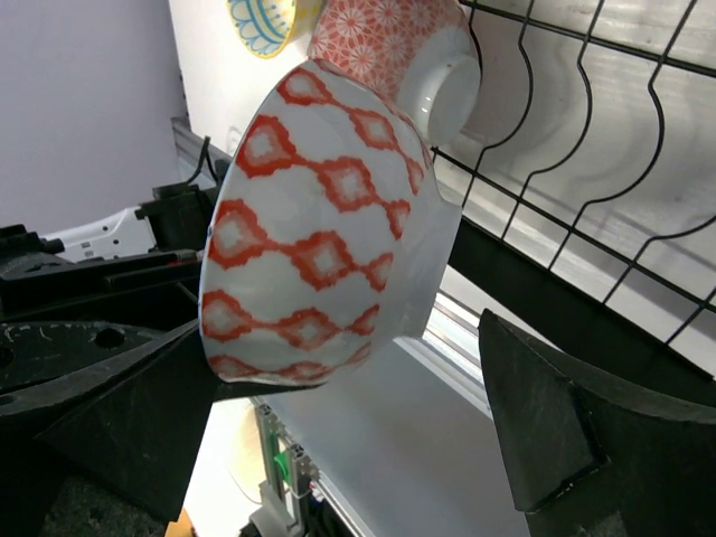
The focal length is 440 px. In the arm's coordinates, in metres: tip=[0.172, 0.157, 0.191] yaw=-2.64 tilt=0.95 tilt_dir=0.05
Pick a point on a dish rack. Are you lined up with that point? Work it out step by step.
Dish rack: pixel (580, 170)
Where the gripper would land if it went straight down: (603, 204)
Gap right in the image ~ -0.016 m
Gap up in the image ~ 0.016 m
Image right, in the arm's axes = (cos(yaw), sin(yaw)) = (cos(-2.64), sin(-2.64)) = (-0.877, -0.481)
Image up, in the arm's axes = (-sin(yaw), cos(yaw)) = (0.481, -0.877)
Move = gap right * image right + gap up * image up = -0.016 * (-0.877, -0.481) + 0.016 * (0.481, -0.877) = (0.022, -0.006) m
Target = tip + move = (0.172, 0.157) + (0.022, -0.006) = (0.194, 0.151) m
Distance to move = sqrt(0.022**2 + (-0.006)**2) = 0.023 m
Lined up (within 0.02 m)? 0.023 >= 0.02, so no
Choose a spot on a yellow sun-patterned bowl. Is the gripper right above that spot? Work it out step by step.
Yellow sun-patterned bowl: pixel (266, 25)
Where the gripper would land if it went straight down: (603, 204)
Gap right in the image ~ -0.319 m
Gap up in the image ~ 0.087 m
Image right, in the arm's axes = (cos(yaw), sin(yaw)) = (cos(-2.64), sin(-2.64)) = (-0.877, -0.481)
Image up, in the arm's axes = (-sin(yaw), cos(yaw)) = (0.481, -0.877)
Move = gap right * image right + gap up * image up = -0.319 * (-0.877, -0.481) + 0.087 * (0.481, -0.877) = (0.322, 0.077) m
Target = tip + move = (0.172, 0.157) + (0.322, 0.077) = (0.494, 0.234) m
Distance to move = sqrt(0.322**2 + 0.077**2) = 0.331 m
Lined up (within 0.02 m)? 0.331 >= 0.02, so no
